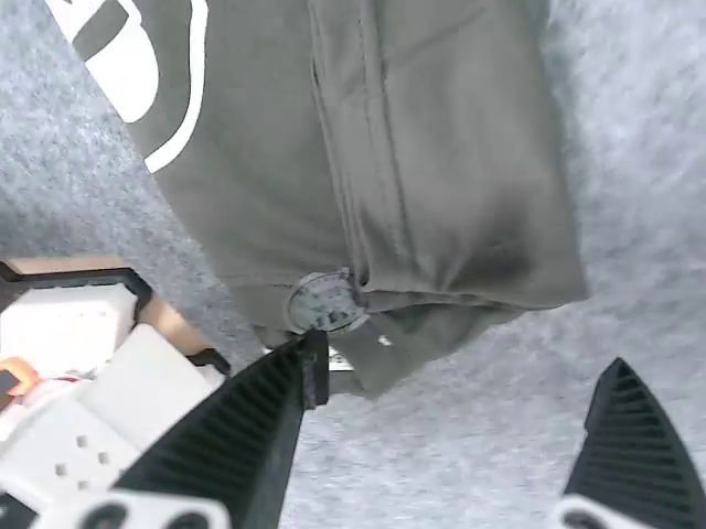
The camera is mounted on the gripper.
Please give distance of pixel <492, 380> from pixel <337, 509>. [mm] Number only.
131
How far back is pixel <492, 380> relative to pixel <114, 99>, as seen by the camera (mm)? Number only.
47
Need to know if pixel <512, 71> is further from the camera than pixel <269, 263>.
No
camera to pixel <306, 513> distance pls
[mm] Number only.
293
